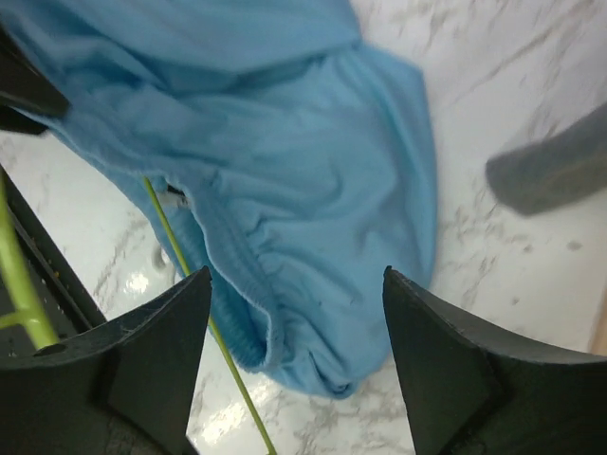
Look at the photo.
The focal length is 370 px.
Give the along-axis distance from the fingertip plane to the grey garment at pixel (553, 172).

around 12.0 cm

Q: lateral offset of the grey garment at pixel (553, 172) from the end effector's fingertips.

right 18.4 cm

